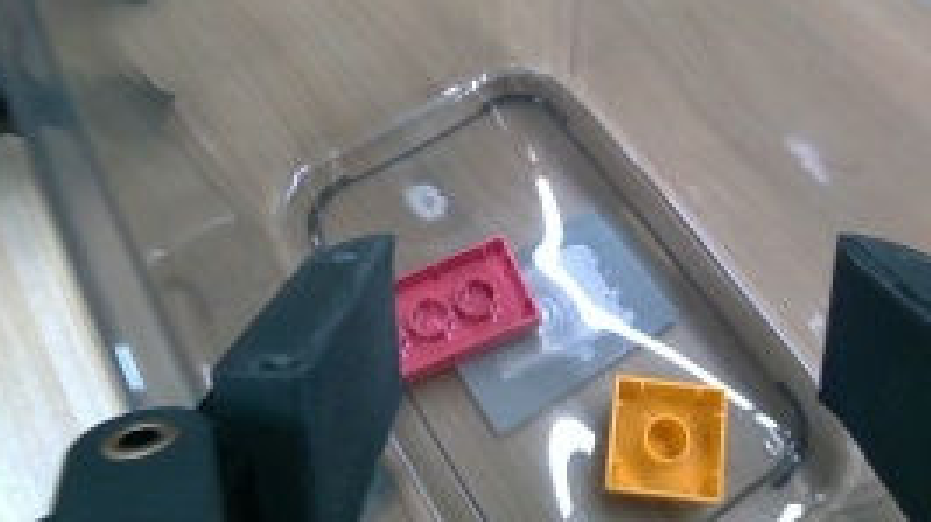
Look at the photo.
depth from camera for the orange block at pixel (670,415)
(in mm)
I'd estimate 227 mm.
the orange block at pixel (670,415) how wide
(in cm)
I'd say 3.4 cm.
